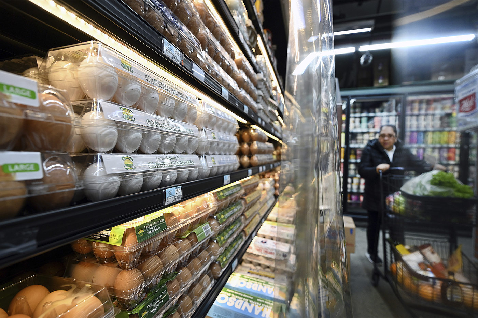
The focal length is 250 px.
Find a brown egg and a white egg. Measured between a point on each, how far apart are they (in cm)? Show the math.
Brown egg: pixel (50, 126), depth ≈ 27.8 cm
White egg: pixel (98, 132), depth ≈ 33.9 cm
Difference across the image ≈ 2.0 cm
Depth difference = 33.9 − 27.8 = 6.1 cm
Distance = √(difference across the image² + depth difference²) = √(2.0² + 6.1²) = 6.4 cm
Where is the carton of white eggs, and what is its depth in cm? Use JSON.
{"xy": [132, 172], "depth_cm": 37.9}
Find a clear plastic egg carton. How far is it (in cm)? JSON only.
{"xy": [116, 81], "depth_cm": 37.3}
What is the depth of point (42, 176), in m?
0.265
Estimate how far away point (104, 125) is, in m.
0.346
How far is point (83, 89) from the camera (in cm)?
35.7
